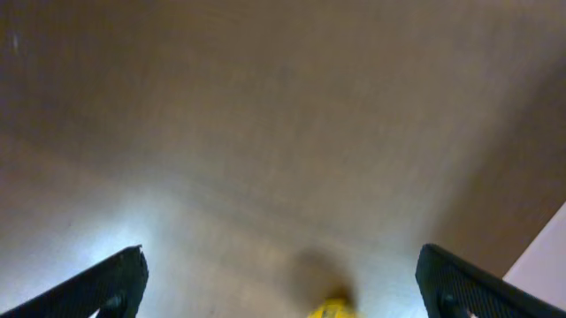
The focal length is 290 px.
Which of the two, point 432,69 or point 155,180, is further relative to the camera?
point 155,180

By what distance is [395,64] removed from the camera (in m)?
0.253

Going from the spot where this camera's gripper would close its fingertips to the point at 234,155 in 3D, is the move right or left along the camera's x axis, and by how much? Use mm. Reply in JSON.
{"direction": "left", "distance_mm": 48}

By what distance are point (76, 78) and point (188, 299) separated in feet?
0.884

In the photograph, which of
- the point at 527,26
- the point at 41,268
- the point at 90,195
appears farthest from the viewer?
the point at 41,268

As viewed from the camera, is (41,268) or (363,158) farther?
(41,268)

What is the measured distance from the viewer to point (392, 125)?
261mm

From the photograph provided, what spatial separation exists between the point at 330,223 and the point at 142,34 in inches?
10.40

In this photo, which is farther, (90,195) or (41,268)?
(41,268)

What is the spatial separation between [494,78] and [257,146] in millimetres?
217

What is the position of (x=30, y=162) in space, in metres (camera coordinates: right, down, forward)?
(-0.289, 0.004, 0.324)

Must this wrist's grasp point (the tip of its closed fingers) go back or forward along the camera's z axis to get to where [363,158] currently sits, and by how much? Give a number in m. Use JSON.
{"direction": "forward", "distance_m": 0.174}

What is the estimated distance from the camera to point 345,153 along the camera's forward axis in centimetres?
27.1

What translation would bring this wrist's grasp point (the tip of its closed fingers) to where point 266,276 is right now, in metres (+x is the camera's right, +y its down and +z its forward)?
(-0.017, 0.089, 0.207)

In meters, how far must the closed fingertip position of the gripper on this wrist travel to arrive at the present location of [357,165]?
0.192

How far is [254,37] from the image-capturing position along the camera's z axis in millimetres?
267

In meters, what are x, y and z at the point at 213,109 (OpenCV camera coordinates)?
(-0.070, -0.049, 0.284)

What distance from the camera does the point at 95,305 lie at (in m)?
0.071

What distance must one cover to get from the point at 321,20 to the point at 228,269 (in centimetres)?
26.6

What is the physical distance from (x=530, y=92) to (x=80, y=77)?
0.429 metres

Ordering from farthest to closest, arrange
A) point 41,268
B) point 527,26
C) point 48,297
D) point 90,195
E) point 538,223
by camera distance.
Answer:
point 41,268, point 90,195, point 538,223, point 527,26, point 48,297

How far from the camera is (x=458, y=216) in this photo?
0.265 metres

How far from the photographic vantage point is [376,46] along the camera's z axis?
253 mm

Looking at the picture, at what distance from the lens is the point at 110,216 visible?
0.319 meters

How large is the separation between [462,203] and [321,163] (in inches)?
5.27

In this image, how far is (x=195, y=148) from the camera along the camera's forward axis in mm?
293

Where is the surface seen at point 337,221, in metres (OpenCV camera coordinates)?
(0.052, 0.061, 0.282)
